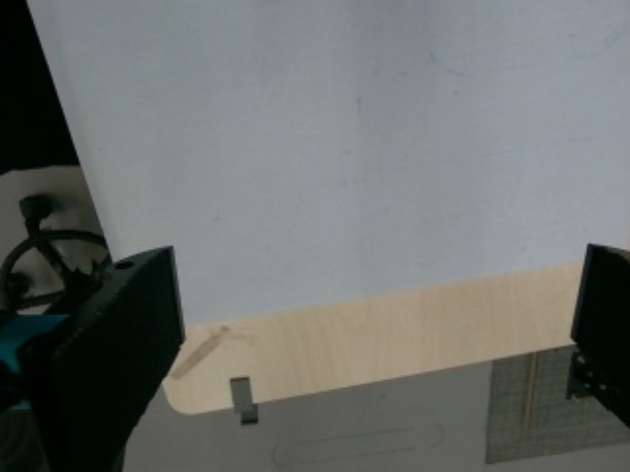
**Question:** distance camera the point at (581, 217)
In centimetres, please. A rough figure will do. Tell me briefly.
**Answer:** The depth is 42 centimetres.

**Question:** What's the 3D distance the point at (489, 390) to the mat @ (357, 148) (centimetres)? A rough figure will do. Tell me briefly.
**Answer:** They're about 119 centimetres apart.

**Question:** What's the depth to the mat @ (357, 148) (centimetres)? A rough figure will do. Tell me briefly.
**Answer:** Roughly 38 centimetres from the viewpoint.

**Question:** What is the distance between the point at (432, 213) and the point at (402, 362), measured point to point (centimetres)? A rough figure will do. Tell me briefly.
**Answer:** Roughly 18 centimetres in a straight line.

